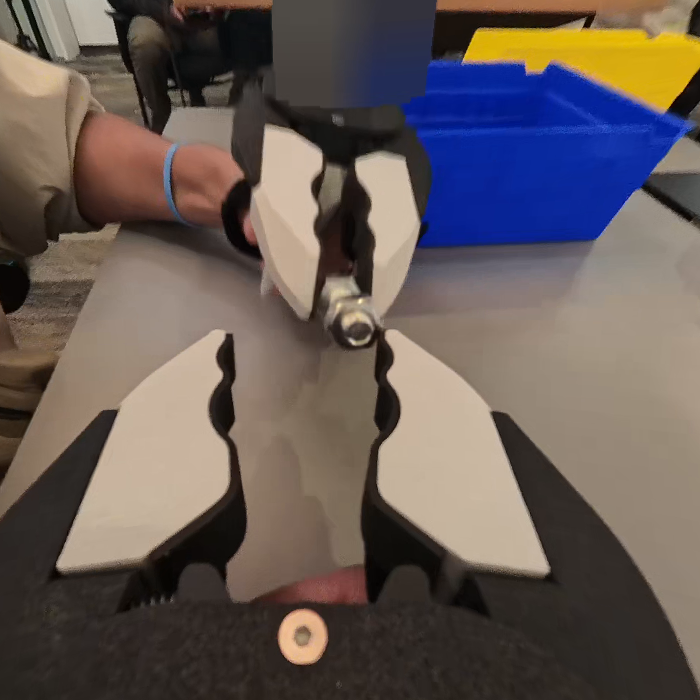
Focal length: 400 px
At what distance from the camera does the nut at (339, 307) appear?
133 millimetres.
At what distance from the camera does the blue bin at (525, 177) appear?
343 millimetres.
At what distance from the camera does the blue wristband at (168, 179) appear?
318 millimetres.
